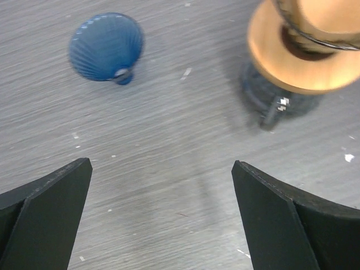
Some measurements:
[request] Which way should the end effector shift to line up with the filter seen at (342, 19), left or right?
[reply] right
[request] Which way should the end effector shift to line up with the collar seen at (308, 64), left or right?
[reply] right
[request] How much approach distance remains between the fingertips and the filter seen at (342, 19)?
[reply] 8.2cm
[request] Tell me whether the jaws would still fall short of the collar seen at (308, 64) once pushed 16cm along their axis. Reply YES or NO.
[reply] NO
